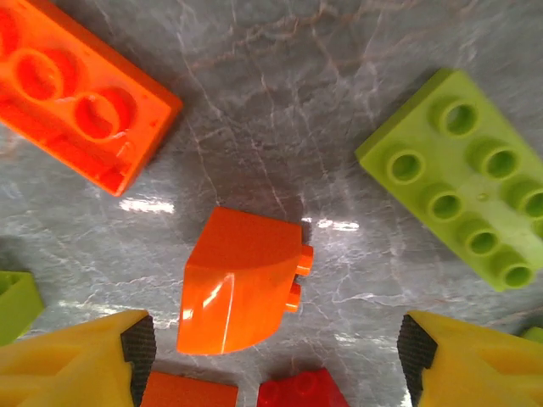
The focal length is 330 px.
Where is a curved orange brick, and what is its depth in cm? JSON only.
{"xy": [242, 284], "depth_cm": 8.4}
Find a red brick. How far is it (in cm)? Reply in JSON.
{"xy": [301, 394], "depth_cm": 12.6}
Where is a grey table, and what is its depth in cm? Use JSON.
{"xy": [271, 102], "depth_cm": 9.2}
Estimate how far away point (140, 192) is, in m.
0.107
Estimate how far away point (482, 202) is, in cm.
8.8
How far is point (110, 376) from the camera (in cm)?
7.0
